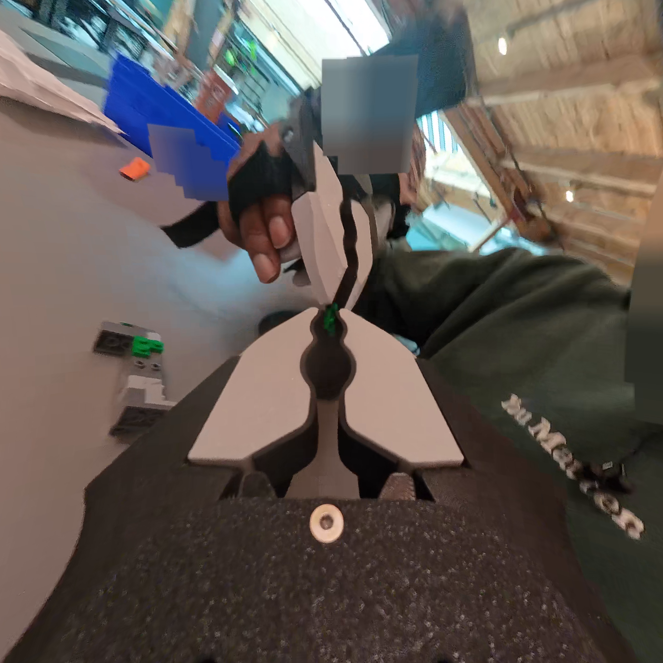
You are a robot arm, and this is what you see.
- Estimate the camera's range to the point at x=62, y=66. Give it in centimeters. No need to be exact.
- roughly 54 cm
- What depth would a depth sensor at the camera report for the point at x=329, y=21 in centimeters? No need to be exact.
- roughly 443 cm
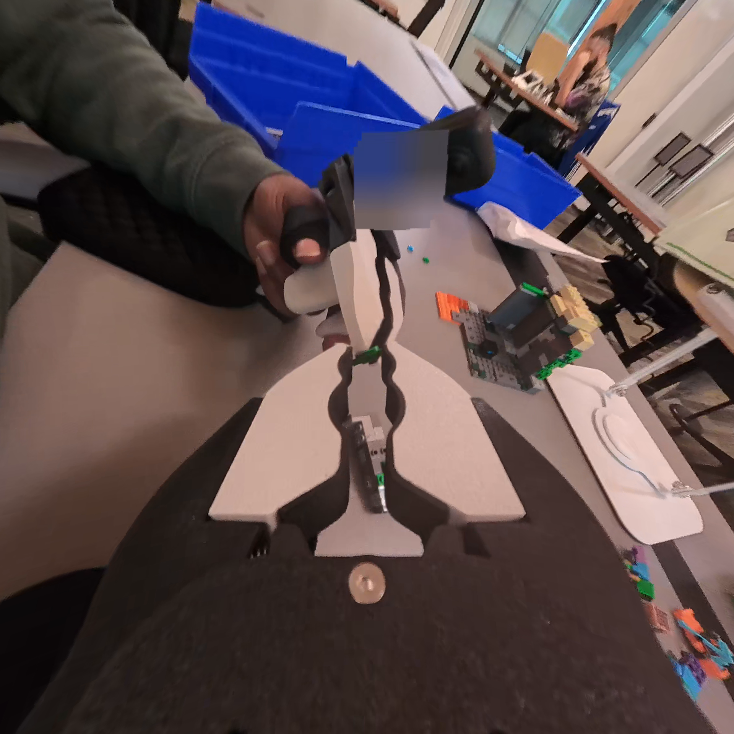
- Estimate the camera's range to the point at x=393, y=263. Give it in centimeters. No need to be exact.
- roughly 22 cm
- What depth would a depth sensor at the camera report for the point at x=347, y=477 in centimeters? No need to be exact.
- roughly 8 cm
